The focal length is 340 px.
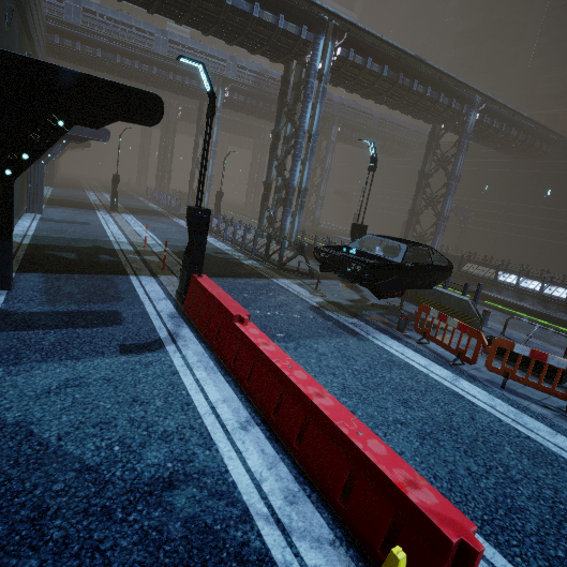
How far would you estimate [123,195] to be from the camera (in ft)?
117

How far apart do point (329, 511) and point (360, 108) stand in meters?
40.2

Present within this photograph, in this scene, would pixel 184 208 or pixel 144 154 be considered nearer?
pixel 184 208

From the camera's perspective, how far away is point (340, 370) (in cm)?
701

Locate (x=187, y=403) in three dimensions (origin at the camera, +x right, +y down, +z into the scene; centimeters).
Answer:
(-142, 174, 505)

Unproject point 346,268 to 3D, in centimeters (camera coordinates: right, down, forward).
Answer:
(171, -44, 958)

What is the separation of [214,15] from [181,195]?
88.5ft

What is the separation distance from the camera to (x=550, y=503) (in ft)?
15.5

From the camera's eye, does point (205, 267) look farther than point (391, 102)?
No

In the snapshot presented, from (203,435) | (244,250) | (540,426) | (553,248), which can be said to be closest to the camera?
(203,435)

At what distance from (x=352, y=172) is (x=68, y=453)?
2109 inches

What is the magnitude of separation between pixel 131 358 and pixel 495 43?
205 feet

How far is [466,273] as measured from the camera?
23.5 metres

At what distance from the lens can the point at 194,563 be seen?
3.07m

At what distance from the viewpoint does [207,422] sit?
187 inches

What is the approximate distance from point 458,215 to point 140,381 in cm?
3818

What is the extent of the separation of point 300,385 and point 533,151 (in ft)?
119

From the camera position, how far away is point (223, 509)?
11.8 ft

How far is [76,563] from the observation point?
2849 mm

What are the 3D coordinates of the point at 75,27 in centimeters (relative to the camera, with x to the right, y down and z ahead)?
(-1469, -1808, 2213)

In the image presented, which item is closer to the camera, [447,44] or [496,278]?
[496,278]

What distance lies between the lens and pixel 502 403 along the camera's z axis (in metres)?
7.06

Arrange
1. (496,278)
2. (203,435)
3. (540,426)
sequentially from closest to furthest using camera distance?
(203,435) → (540,426) → (496,278)
